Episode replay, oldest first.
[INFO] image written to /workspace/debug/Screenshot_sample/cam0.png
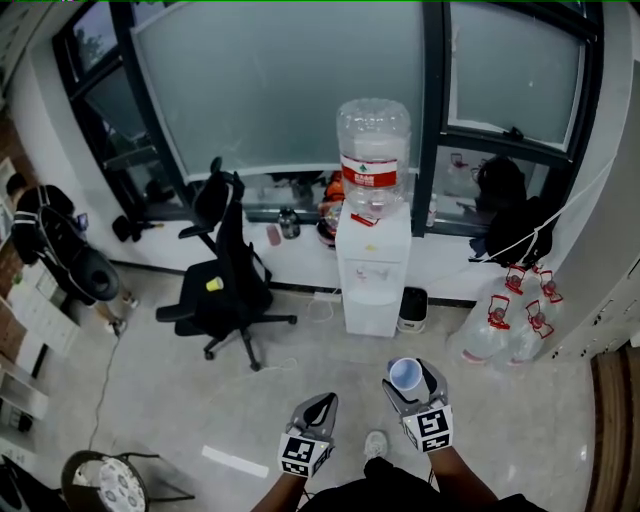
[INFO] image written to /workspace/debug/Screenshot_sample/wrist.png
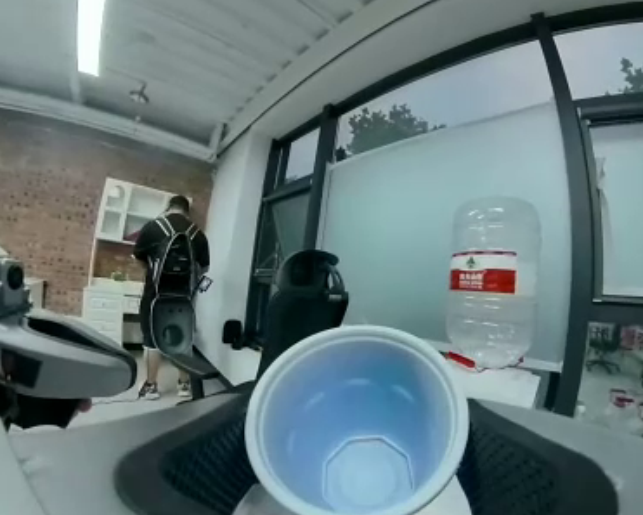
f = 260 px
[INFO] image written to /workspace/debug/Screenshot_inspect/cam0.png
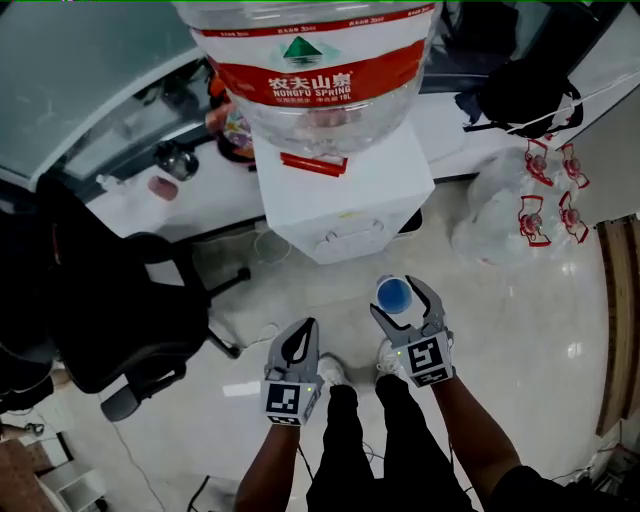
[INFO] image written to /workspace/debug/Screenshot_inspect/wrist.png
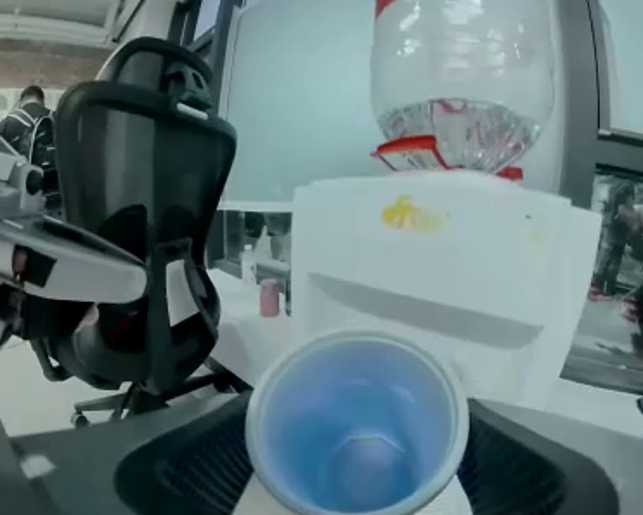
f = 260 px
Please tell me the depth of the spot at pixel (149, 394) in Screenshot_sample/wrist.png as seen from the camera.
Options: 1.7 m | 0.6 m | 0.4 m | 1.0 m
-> 1.7 m
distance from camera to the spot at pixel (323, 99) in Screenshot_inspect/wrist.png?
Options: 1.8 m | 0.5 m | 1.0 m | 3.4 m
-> 1.0 m
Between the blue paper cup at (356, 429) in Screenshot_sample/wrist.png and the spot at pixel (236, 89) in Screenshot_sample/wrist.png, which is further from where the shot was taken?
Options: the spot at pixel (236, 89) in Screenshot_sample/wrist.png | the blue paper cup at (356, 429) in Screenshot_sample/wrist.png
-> the spot at pixel (236, 89) in Screenshot_sample/wrist.png
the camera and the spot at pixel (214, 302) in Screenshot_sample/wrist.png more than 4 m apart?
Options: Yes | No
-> No
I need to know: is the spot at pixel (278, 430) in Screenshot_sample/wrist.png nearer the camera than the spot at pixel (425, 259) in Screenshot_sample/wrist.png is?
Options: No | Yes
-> Yes
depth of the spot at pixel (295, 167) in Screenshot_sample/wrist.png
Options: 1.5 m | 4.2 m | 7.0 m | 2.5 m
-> 2.5 m
